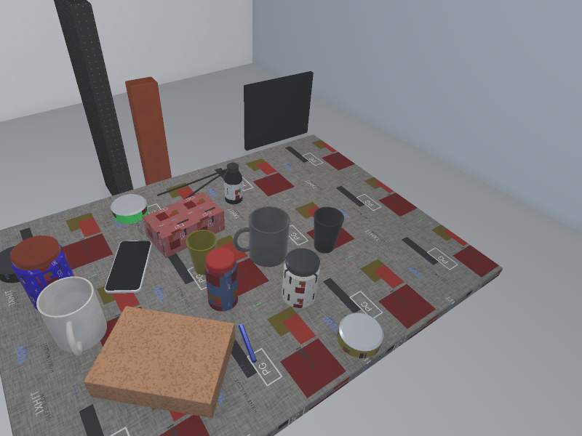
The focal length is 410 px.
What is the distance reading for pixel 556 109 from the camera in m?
2.383

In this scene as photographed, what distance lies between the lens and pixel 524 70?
95.63 inches

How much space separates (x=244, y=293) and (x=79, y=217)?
0.477 metres

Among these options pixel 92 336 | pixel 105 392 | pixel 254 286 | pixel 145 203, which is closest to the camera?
pixel 105 392

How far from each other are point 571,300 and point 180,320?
216.4cm

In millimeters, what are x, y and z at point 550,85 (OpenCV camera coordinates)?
(1496, -766, 2360)

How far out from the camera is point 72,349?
2.225ft

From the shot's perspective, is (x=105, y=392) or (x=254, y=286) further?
(x=254, y=286)

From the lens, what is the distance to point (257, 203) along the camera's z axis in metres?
1.105

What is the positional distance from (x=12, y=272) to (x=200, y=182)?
50.0 centimetres

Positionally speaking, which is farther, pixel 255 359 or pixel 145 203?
pixel 145 203

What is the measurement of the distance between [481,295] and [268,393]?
173.7 centimetres

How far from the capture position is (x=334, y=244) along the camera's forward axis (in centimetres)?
96.6

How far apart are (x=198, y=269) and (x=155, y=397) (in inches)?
11.59

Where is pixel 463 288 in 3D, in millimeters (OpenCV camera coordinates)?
(388, 159, 919)

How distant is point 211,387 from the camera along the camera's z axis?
65.5 cm

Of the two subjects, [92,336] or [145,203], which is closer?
[92,336]

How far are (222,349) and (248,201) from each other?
0.482 meters

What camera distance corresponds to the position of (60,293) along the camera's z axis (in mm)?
748

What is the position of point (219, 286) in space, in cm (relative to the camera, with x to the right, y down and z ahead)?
(-13.5, 13.0, 77.3)

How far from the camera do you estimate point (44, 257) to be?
73.0cm

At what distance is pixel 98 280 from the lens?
2.850 ft

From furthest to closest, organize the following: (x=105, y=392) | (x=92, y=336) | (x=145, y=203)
(x=145, y=203) → (x=92, y=336) → (x=105, y=392)
